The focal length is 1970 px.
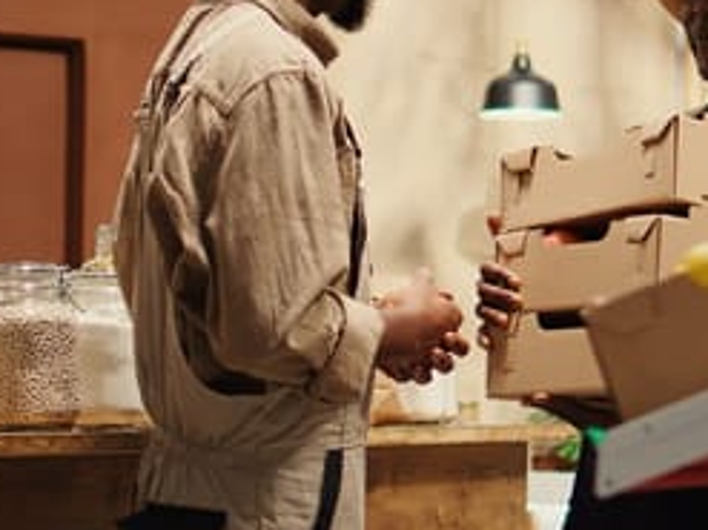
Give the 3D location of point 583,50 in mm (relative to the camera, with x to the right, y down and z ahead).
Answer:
(926, -869, 7912)

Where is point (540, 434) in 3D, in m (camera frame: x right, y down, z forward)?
(0.31, 0.28, 3.27)

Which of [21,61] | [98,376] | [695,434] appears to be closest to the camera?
[695,434]

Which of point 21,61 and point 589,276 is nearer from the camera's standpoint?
point 589,276

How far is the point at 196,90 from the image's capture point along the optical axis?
223 centimetres

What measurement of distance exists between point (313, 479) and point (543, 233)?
0.40m

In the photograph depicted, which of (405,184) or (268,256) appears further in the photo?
(405,184)

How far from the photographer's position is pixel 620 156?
222 centimetres

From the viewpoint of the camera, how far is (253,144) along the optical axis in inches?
85.6

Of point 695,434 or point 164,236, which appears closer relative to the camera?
point 695,434

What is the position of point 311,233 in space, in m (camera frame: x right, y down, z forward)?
(-0.05, -0.03, 2.18)

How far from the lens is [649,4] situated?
8.01 m

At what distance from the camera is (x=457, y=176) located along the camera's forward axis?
7.68m

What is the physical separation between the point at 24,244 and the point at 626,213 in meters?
4.67

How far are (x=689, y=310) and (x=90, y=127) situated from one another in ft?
18.3

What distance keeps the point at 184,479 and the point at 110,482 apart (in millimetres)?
491

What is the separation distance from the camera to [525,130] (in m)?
7.80

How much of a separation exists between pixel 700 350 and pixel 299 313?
839mm

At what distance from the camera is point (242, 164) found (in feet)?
7.11

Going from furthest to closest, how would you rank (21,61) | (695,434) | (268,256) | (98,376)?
1. (21,61)
2. (98,376)
3. (268,256)
4. (695,434)

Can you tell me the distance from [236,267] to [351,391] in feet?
0.66

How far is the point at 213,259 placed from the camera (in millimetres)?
2190

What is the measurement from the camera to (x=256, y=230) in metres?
2.15
